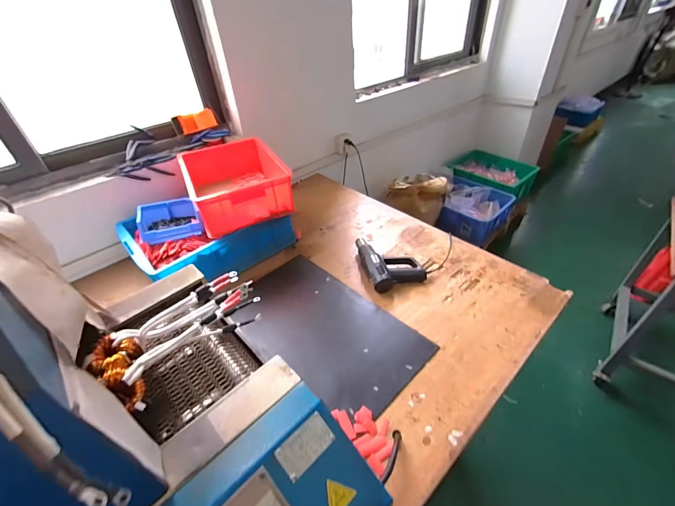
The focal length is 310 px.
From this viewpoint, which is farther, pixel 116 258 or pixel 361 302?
pixel 116 258

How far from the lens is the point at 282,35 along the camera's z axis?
4.416ft

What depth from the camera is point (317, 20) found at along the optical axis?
1.332 meters

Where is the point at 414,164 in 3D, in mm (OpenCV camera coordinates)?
(600, -692, 2461)

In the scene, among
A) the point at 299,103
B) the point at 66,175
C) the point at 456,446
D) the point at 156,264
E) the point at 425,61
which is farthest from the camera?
the point at 425,61

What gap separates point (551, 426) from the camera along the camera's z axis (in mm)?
1417

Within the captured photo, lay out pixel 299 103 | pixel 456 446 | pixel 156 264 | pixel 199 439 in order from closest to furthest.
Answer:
pixel 199 439 → pixel 456 446 → pixel 156 264 → pixel 299 103

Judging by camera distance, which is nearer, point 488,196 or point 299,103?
point 299,103

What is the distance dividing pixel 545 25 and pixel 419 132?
90.3 centimetres

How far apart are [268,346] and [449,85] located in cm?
203.9

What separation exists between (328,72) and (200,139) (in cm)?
68.3

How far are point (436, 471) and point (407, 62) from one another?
200.9 centimetres

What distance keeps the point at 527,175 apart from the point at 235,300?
2293mm

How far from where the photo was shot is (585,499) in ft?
4.423

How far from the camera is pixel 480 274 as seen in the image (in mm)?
1014

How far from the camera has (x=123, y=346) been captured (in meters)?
0.565

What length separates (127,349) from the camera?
22.22 inches

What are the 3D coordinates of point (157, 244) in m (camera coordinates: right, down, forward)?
(-0.552, -0.024, 0.969)

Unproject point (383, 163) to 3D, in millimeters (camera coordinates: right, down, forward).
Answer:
(359, -693, 2441)

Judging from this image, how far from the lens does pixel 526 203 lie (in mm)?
2365

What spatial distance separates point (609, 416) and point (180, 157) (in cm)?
197.7

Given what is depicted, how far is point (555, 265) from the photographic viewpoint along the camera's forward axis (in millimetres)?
1822

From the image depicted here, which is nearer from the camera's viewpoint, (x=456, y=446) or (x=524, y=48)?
(x=456, y=446)
